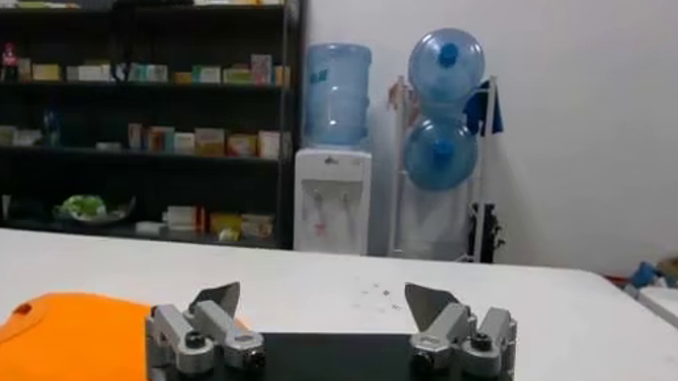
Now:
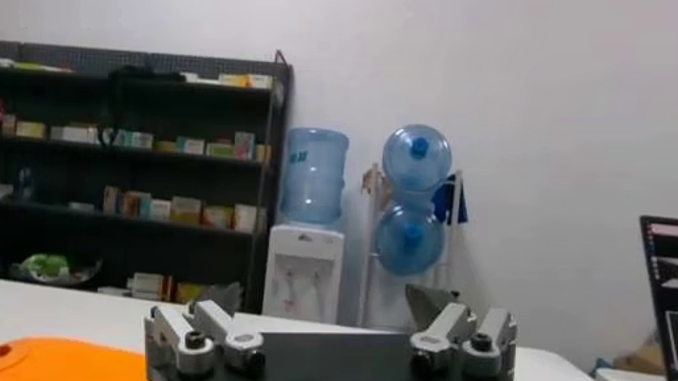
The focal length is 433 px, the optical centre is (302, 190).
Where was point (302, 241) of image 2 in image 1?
[329, 165]
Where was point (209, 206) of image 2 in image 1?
[232, 135]
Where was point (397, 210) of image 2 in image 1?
[426, 124]
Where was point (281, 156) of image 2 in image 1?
[301, 76]
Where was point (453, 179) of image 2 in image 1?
[486, 87]
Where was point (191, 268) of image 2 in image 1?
[222, 198]
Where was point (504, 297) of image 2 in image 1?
[543, 207]
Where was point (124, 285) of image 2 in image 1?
[160, 219]
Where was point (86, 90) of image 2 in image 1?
[94, 24]
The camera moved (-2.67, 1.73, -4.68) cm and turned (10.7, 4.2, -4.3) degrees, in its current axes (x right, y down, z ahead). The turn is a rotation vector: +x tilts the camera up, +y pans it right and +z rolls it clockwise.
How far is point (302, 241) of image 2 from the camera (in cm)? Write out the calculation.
Same point in image 1: (329, 165)
Lens distortion: small
Without the rotation = (329, 165) rotated by (-10.7, -4.2, 4.3) degrees = (296, 247)
Disparity in x = 296 - 302 = -6 px, too small to triangulate
Depth ≈ 172.1 cm
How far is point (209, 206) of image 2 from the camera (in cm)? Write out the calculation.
Same point in image 1: (232, 135)
Lens distortion: small
Without the rotation = (232, 135) rotated by (-10.7, -4.2, 4.3) degrees = (201, 210)
Disparity in x = 201 - 209 = -8 px, too small to triangulate
Depth ≈ 209.7 cm
